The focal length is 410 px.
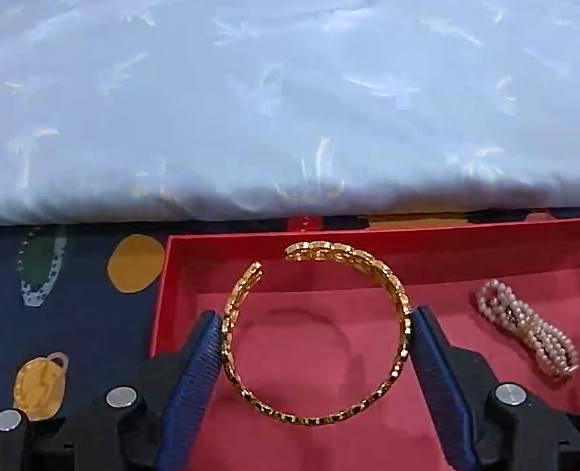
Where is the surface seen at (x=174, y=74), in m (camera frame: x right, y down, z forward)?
(-0.076, -0.104, 0.248)

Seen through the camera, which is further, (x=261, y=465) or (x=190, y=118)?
(x=190, y=118)

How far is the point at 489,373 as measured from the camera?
8.5 centimetres

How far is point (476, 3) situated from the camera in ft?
1.066

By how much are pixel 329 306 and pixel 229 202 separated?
0.069 meters

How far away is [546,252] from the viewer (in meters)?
0.183

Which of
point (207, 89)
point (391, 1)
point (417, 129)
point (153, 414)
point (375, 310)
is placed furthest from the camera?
point (391, 1)

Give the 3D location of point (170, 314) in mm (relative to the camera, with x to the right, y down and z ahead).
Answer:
(-48, 32, 157)

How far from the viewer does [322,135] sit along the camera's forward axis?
21.4cm

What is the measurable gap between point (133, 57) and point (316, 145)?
158 mm

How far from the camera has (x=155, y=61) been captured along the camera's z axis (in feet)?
0.843

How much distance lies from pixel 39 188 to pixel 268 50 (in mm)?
172

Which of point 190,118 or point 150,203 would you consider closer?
point 150,203

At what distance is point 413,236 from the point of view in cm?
16.9

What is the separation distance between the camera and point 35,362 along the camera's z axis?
183 millimetres

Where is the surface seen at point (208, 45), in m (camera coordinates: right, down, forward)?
(-0.059, -0.132, 0.265)

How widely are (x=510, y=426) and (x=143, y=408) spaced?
74 millimetres

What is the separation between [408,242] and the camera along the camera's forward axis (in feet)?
0.565

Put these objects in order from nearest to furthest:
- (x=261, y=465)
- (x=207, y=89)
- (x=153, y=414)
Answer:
(x=153, y=414)
(x=261, y=465)
(x=207, y=89)

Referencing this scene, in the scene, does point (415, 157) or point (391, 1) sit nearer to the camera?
point (415, 157)

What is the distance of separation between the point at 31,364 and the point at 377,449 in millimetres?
178

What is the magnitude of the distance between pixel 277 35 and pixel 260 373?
0.739ft

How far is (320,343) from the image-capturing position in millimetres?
186
